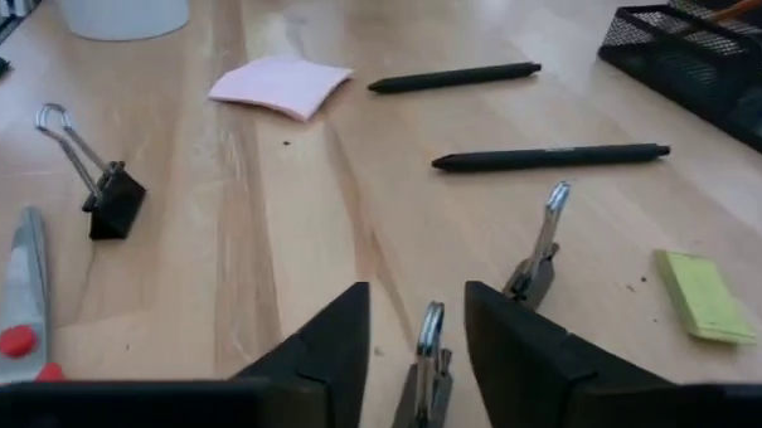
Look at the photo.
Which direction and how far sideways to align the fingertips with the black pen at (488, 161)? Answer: 5.0 cm right
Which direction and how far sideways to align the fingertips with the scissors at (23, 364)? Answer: 12.6 cm left
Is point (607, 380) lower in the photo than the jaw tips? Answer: yes
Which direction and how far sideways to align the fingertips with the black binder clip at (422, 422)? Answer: 0.4 cm right
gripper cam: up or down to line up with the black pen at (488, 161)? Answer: up
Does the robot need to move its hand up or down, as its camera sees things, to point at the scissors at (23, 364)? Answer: down
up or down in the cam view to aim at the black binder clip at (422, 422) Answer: down
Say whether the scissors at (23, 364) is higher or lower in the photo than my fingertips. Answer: lower
